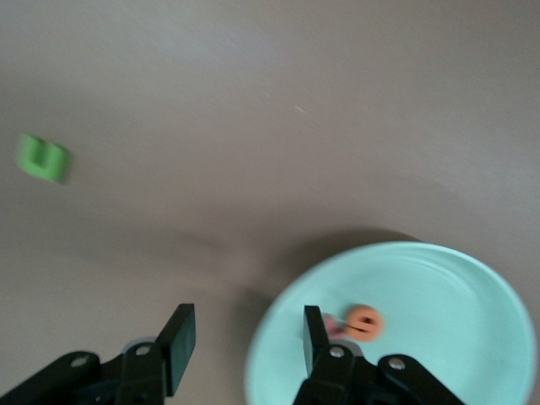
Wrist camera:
(1) I'd like the distance from the camera to point (444, 332). [cm] No need to be exact.
Solution: 24 cm.
(2) Estimate how far from the lens the green plate @ (440, 313) is. [cm] No need to be exact.
Solution: 24 cm.
(3) How far back from the lens is point (65, 137), in cm? No need to be exact.
Solution: 21 cm.
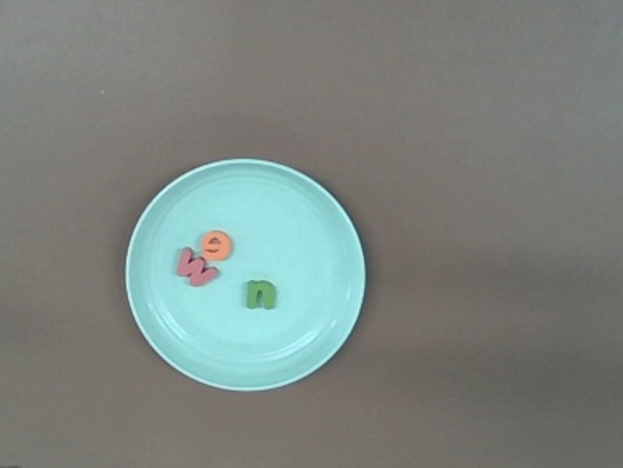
(4) I'd like the distance from the camera to the green plate @ (314, 327). [cm] No need to be exact.
Solution: 54 cm.
(5) Estimate how far from the lens point (277, 133) is. [cm] No need to be exact.
Solution: 52 cm.
(6) How far back from the lens is point (398, 323), in cm? No need to be exact.
Solution: 55 cm.
